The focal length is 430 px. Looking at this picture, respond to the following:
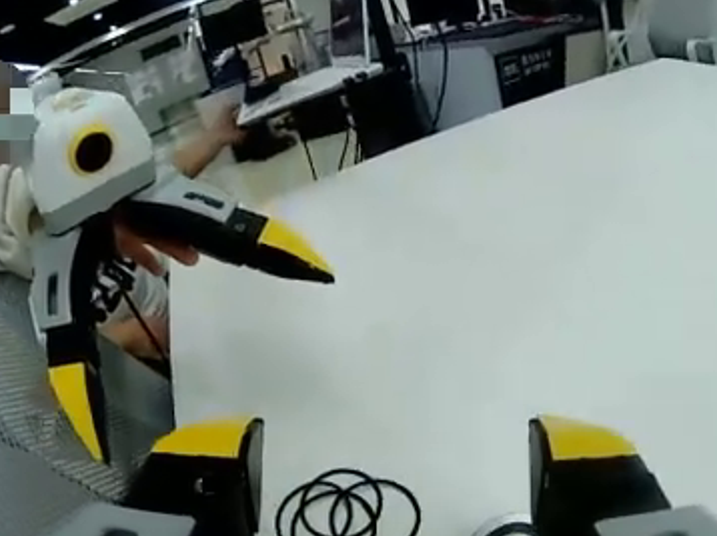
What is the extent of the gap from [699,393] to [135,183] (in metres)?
0.336

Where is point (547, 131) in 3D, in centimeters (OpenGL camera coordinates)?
(26.6, 18.9, -53.3)

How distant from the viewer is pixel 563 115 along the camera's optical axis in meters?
0.578

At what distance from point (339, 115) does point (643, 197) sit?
3.055 m

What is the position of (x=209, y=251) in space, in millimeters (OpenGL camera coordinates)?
(-89, 9, -242)

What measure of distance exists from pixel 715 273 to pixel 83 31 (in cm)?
579.9

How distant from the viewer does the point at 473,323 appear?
0.917ft

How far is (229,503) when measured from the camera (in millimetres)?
74

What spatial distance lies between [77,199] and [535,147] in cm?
50.5

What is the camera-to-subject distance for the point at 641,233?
0.971ft

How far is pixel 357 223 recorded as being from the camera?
455 millimetres

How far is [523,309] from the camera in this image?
27.5 centimetres

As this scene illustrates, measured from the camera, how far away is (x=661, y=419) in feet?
0.556

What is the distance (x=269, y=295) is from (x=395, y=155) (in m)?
0.330

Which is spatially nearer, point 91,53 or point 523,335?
point 523,335

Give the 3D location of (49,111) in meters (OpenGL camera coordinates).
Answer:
(-0.163, 0.075, -0.166)

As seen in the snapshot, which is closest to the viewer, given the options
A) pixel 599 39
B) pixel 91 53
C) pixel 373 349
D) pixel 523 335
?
pixel 523 335

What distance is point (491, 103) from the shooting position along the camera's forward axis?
76.54 inches

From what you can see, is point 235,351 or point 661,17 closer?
point 235,351

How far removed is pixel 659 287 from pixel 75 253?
14.35 inches

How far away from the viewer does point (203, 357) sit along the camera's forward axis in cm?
32.6

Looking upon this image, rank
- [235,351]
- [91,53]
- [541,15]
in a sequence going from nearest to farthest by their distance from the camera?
[235,351], [541,15], [91,53]
